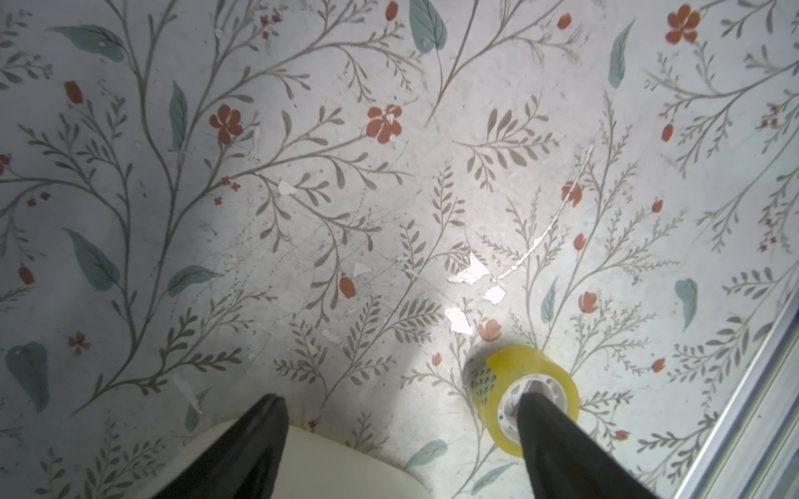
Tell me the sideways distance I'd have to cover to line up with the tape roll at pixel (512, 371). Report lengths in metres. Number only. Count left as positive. -0.055
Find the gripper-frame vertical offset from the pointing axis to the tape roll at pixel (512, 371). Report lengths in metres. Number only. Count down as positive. 0.023
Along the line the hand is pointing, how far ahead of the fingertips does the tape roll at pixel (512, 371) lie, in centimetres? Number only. 3.4
